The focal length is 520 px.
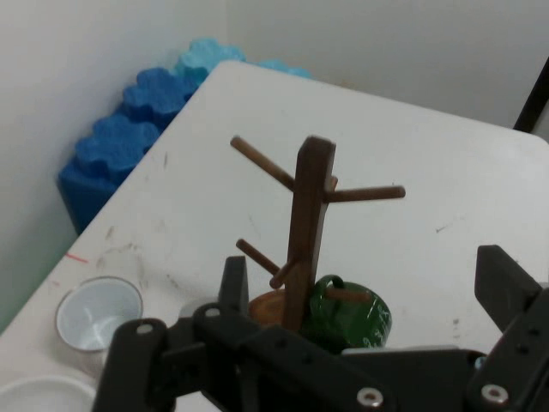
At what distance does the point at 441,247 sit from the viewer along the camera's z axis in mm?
719

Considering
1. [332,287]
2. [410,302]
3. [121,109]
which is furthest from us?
[121,109]

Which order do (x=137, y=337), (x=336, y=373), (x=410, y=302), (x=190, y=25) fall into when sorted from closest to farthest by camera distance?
(x=336, y=373), (x=137, y=337), (x=410, y=302), (x=190, y=25)

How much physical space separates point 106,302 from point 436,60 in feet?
2.935

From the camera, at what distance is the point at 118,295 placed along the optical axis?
58.4cm

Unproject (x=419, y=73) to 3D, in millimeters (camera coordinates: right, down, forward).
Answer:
(329, -300, 1186)

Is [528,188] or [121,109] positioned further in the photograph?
[121,109]

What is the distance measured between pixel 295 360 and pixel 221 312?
3.4cm

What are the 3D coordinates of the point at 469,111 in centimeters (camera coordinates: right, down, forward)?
(45.1, -21.8, 121.3)

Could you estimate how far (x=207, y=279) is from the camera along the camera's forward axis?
0.656 metres

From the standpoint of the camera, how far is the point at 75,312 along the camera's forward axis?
1.861 feet

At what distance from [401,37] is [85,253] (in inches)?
32.36

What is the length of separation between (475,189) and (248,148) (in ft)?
1.722

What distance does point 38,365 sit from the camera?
1.874ft

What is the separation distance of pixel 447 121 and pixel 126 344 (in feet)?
2.861

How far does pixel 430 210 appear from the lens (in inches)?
30.15

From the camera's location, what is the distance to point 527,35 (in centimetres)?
105.4

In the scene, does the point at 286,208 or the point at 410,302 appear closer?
the point at 410,302

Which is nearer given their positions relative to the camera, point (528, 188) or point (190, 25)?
point (528, 188)

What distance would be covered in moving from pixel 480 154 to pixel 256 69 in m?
0.425

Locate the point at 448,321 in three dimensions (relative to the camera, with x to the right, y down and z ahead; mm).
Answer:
(212, 142, 639)

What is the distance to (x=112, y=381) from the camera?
0.110 m

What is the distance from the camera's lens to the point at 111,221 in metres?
0.710
